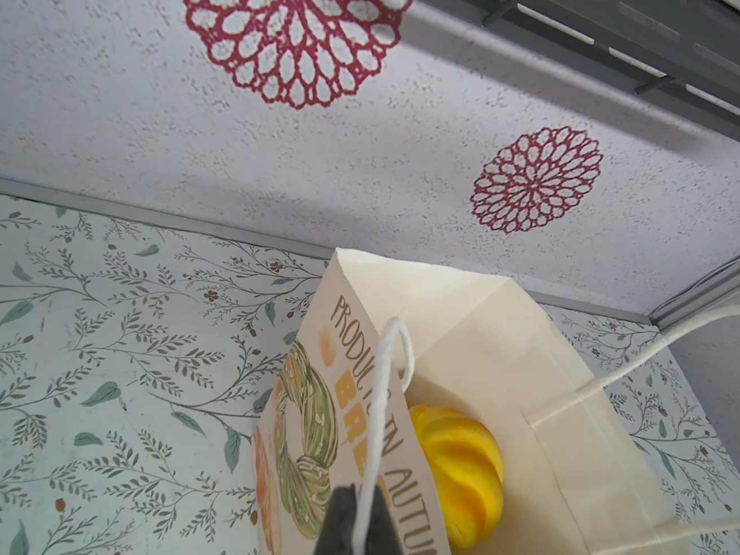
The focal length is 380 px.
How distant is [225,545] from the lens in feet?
1.039

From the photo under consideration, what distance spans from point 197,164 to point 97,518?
0.359 metres

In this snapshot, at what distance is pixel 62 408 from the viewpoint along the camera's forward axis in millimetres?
329

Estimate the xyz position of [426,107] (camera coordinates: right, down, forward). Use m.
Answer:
(0.063, -0.181, 0.443)

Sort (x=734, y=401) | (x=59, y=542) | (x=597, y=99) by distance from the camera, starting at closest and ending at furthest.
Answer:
(x=59, y=542)
(x=597, y=99)
(x=734, y=401)

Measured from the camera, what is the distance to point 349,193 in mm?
523

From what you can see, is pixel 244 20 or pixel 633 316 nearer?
pixel 244 20

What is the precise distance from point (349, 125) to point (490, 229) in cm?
27.6

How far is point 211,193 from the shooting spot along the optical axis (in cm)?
50.0

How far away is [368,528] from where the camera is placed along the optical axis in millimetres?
76

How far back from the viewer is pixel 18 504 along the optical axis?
0.927 ft

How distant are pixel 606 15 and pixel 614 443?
11.65 inches

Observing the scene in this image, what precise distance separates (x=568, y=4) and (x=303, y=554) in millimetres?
384

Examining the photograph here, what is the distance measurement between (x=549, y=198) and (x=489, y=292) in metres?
0.398

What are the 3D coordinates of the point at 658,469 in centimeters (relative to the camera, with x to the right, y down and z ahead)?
(41.0, 25.6, 54.9)

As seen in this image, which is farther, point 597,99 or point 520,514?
point 597,99

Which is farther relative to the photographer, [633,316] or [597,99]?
[633,316]

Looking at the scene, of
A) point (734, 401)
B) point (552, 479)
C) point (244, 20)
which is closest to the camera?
point (552, 479)

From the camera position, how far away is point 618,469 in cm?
19.5

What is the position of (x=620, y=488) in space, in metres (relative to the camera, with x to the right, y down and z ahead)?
(0.126, 0.100, 0.193)

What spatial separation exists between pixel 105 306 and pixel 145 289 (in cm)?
4.2

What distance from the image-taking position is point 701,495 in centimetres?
55.1

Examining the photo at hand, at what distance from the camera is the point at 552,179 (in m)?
0.536
